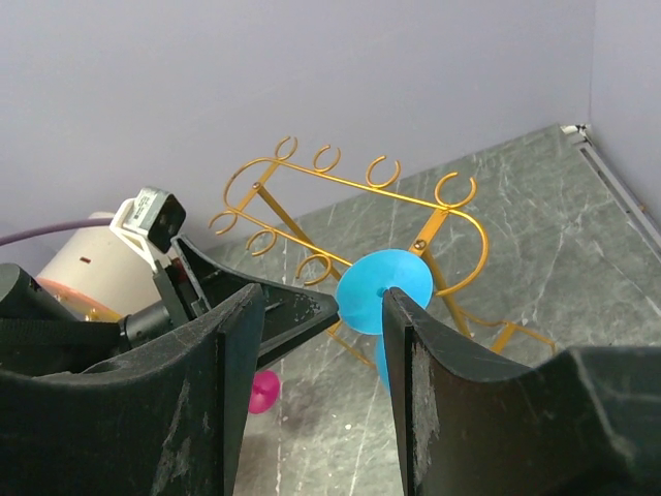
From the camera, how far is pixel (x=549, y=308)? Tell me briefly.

The camera is separated from pixel (x=549, y=308) by 58.1 centimeters.

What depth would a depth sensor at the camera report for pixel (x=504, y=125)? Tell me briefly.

The camera sees pixel (x=504, y=125) at a depth of 78.4 centimeters.

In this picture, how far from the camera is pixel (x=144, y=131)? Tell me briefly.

Along the camera's viewing axis, pixel (x=144, y=131) is 75.0 centimeters out.

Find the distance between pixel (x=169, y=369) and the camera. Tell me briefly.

In this image, the depth of pixel (x=169, y=369) is roughly 7.4 centimeters.

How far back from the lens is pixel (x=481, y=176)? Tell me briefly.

Measured from the camera, pixel (x=481, y=176) is 78.4 centimeters away.

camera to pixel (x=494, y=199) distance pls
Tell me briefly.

The distance between the lens and pixel (x=494, y=199) is 73.8 centimeters.

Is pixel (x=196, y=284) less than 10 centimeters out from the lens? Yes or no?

no

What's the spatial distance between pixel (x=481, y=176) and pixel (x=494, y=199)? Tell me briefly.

distance from pixel (x=481, y=176) to pixel (x=494, y=199) is roughly 6.9 centimeters

